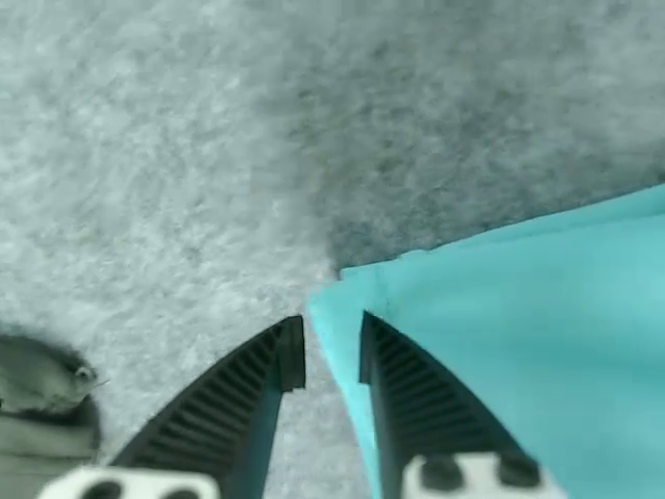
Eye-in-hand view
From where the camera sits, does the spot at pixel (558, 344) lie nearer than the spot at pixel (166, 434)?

no

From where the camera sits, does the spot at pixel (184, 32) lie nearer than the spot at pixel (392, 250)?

yes

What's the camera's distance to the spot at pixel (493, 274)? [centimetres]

About 14.7cm.

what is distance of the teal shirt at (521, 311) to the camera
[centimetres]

The camera is 15.0cm from the teal shirt at (521, 311).

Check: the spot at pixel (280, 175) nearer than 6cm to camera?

no

